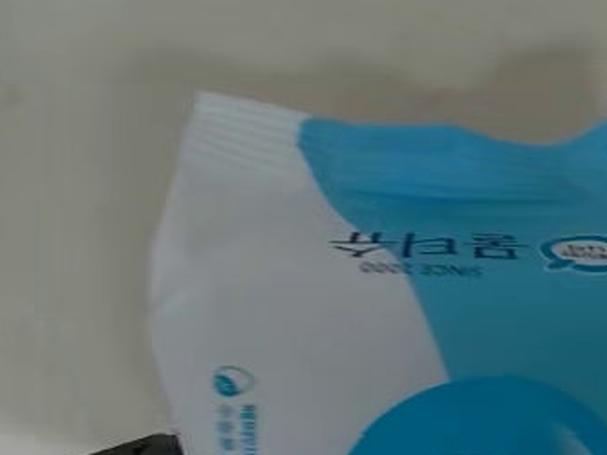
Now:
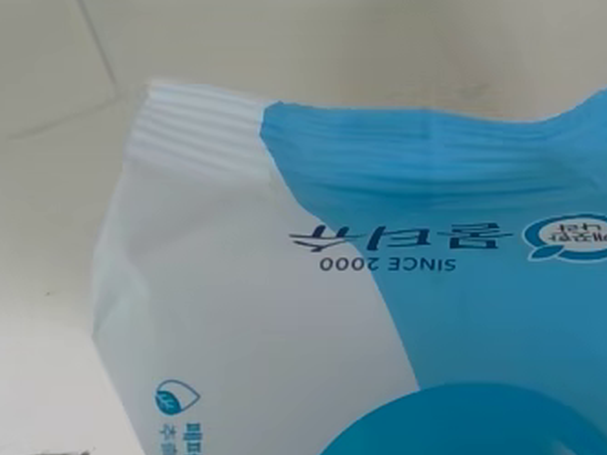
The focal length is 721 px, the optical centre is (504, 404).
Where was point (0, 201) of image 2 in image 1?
out of view
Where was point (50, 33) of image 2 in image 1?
out of view
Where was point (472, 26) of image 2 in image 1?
[432, 23]
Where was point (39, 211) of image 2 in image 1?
out of view
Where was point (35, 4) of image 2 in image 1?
out of view
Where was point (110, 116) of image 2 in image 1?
out of view
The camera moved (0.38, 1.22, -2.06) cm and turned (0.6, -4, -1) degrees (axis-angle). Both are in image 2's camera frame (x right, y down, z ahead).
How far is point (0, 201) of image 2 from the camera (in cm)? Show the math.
Match in image 1: out of view, so can't triangulate
Estimated depth ≈ 15.7 cm
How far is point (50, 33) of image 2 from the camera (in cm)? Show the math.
Match in image 1: out of view, so can't triangulate
Estimated depth ≈ 14.7 cm
